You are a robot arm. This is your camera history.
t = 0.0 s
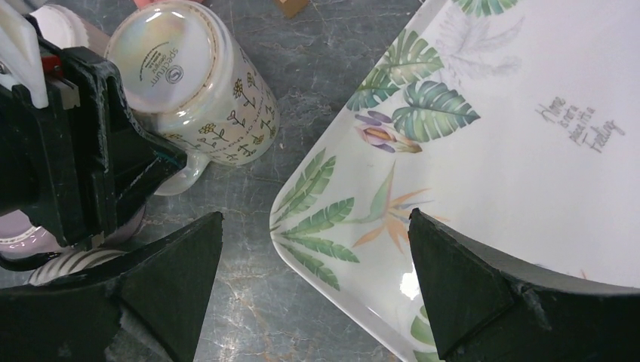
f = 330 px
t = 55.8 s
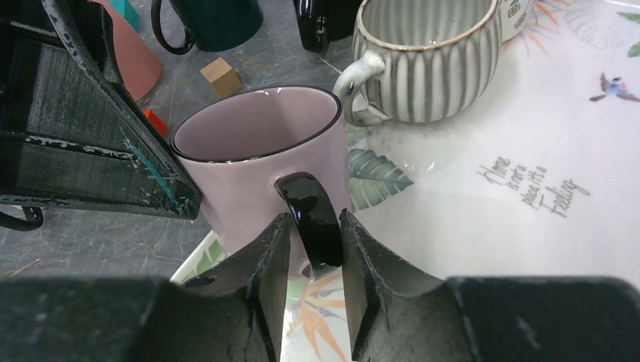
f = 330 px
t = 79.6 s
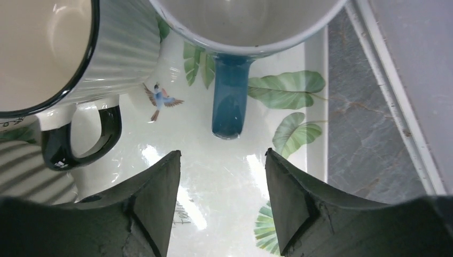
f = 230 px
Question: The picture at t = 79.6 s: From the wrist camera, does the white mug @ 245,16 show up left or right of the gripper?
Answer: Right

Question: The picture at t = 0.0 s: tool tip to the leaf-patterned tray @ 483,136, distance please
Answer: 192 millimeters

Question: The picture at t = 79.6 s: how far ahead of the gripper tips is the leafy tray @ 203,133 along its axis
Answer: 39 millimeters

